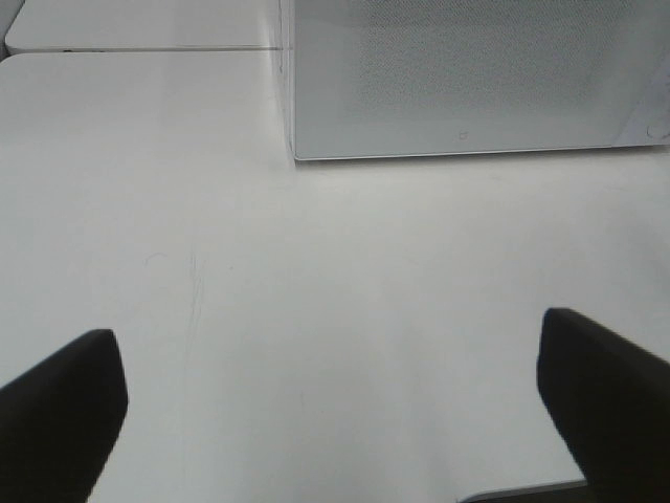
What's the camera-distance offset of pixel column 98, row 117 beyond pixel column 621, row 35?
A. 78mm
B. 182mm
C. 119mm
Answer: C. 119mm
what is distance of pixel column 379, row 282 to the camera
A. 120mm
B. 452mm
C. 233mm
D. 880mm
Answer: B. 452mm
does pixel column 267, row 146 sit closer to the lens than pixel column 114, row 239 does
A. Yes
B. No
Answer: B. No
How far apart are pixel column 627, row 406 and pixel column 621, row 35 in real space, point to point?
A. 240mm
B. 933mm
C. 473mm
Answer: C. 473mm
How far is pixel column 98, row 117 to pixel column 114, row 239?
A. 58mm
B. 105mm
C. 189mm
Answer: C. 189mm
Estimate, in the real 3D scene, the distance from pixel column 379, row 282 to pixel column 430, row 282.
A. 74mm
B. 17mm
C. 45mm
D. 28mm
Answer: C. 45mm
